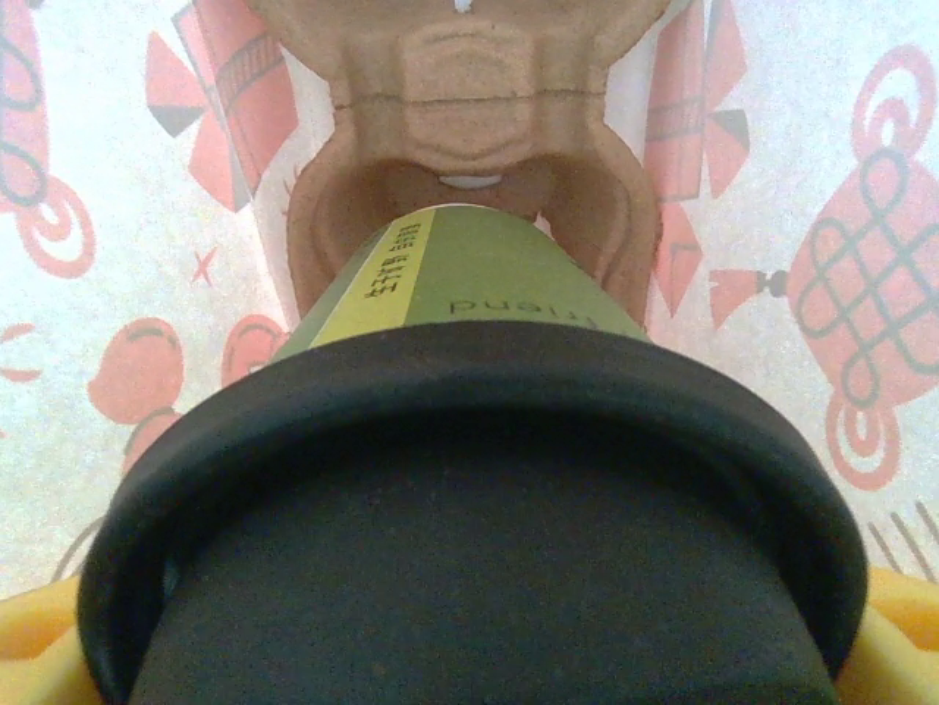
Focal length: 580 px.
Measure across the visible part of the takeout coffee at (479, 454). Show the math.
Physical span ≈ 6.8 cm
Edge pixels: (142, 455), (813, 454)
Apparent span = √((813 - 142)² + (455 - 454)²) = 671 px
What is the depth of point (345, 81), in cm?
16.2
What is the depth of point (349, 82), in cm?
16.2
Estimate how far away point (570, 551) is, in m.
0.05
